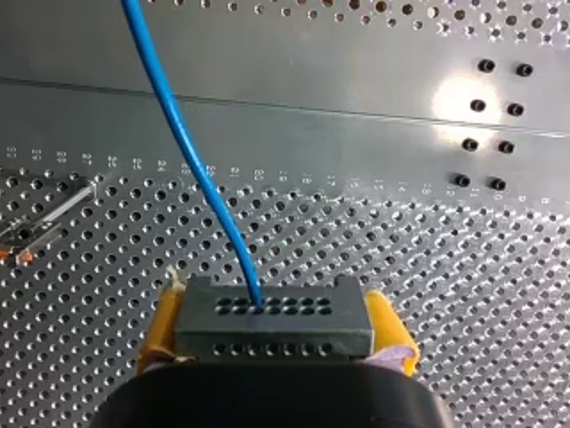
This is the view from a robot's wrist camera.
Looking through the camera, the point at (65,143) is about 42.7 centimetres away.
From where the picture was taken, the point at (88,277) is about 46.3 centimetres away.
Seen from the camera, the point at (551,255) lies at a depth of 47.3 centimetres.
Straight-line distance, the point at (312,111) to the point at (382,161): 7.0 centimetres.
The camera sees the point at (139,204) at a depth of 44.3 centimetres.
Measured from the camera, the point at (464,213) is 45.8 centimetres away.
